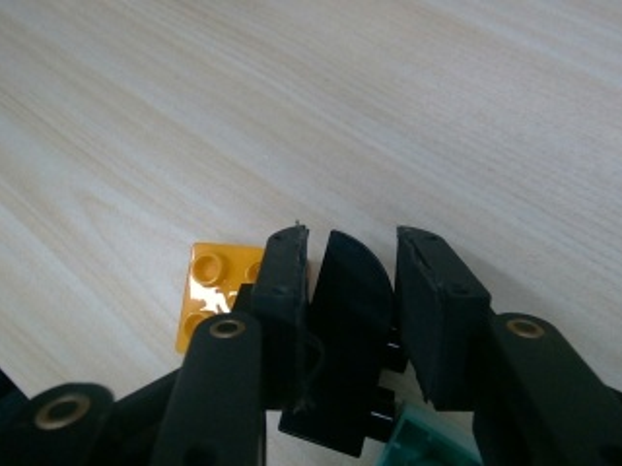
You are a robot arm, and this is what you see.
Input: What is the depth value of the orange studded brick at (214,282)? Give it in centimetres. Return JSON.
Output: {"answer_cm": 11.7}
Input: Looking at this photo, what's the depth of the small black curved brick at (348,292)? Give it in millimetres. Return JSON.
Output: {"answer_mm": 96}
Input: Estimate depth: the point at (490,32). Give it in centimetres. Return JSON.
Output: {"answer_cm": 13.7}
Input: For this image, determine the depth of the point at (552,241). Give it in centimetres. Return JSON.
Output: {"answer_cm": 12.0}
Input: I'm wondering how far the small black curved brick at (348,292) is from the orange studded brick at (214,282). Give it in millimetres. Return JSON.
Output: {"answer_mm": 41}
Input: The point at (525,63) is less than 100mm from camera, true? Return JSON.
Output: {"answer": false}
